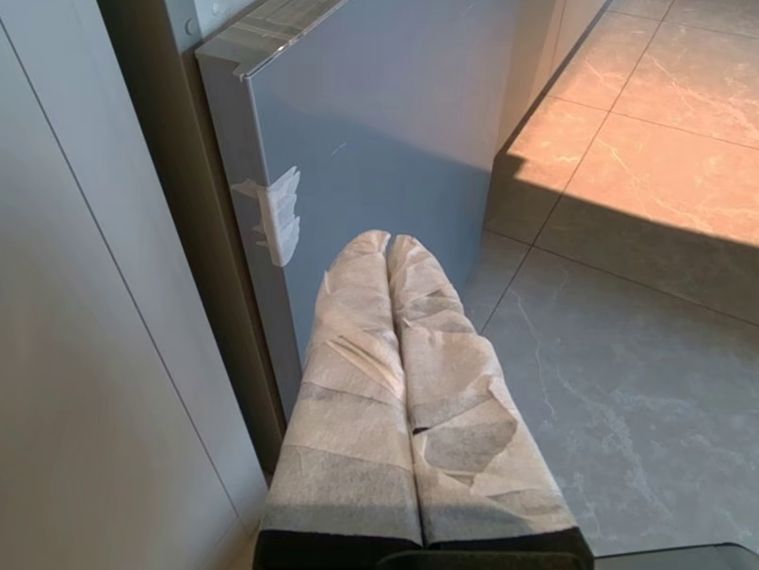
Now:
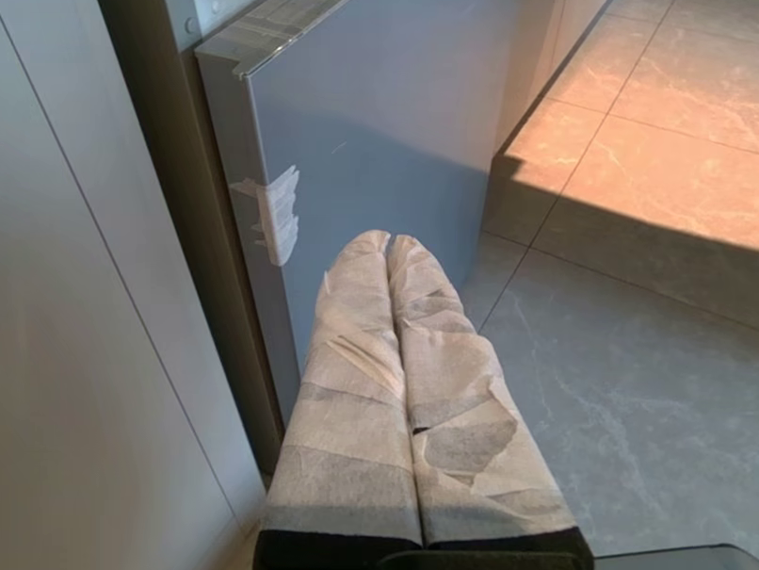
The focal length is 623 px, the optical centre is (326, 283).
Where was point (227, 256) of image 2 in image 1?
[229, 257]
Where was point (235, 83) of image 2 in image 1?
[236, 84]
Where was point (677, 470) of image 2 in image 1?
[681, 469]
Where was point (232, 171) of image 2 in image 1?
[233, 173]
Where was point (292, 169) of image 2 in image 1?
[293, 169]
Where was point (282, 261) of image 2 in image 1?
[284, 262]
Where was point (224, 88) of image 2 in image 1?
[225, 89]
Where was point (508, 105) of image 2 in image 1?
[509, 104]
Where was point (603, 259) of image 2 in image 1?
[606, 257]
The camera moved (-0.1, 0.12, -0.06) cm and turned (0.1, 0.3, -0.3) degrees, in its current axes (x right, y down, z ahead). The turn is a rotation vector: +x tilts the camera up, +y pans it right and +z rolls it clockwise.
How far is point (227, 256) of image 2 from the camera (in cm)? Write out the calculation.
Match in image 1: (229, 257)
Lens distortion: small
Corrected for the turn = (229, 257) rotated by (-0.1, -0.3, 0.3) degrees = (226, 258)
Shift in y = 258 - 256 = 2 px, too small to triangulate
Estimated depth ≈ 60.9 cm
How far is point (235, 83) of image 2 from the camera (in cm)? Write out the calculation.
Match in image 1: (236, 84)
Lens distortion: small
Corrected for the turn = (236, 84) rotated by (-0.1, -0.3, 0.3) degrees = (234, 85)
Shift in y = 85 - 83 = 2 px, too small to triangulate
Estimated depth ≈ 43.8 cm
